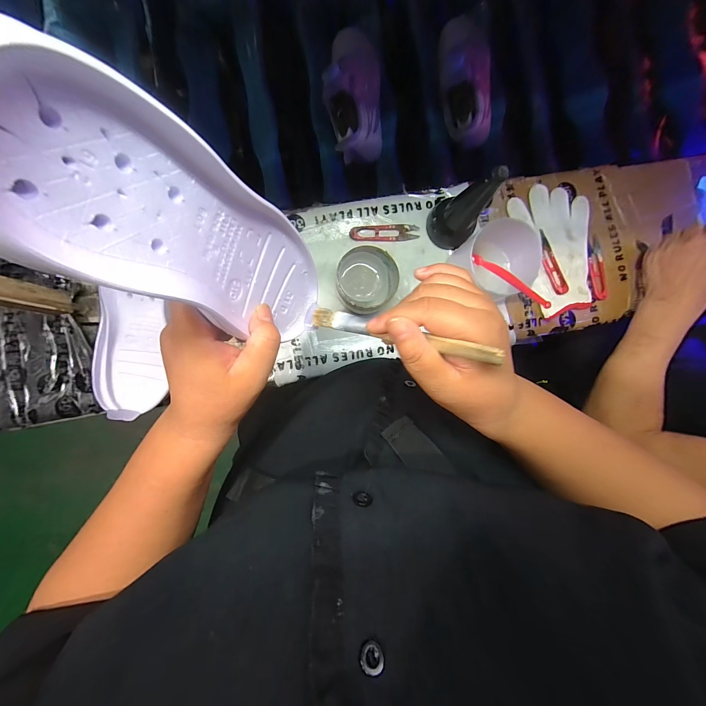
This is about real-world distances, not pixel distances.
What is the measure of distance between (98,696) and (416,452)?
8.29 inches

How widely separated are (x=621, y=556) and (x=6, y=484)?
1699 millimetres

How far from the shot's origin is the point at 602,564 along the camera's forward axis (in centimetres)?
15.4

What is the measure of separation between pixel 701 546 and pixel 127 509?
0.415 m

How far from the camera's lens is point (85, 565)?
228mm

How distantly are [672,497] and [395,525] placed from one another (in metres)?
0.223

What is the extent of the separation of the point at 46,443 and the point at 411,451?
143.6 centimetres

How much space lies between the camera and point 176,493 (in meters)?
0.233

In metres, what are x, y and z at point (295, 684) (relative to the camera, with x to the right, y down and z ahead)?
(-0.024, 0.142, 0.130)

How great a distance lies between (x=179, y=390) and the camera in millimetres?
212

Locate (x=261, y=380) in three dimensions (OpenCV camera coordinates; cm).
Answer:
(-6.7, 2.0, 22.3)

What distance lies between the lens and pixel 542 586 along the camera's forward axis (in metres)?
0.149

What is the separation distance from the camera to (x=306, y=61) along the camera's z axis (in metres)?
0.499

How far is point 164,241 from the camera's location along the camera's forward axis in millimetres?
144

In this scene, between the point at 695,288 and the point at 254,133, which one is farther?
the point at 254,133

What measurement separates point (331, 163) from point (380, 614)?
1.864ft

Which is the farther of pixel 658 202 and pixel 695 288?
pixel 658 202

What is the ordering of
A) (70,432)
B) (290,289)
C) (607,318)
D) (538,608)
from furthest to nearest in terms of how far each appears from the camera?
1. (70,432)
2. (607,318)
3. (290,289)
4. (538,608)

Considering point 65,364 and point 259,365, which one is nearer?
point 259,365

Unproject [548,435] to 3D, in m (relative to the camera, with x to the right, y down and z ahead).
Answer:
(0.147, 0.063, 0.228)

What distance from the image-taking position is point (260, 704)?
0.410ft

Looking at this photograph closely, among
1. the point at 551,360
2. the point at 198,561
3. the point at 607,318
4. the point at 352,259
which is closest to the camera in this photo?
the point at 198,561

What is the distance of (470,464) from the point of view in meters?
0.250
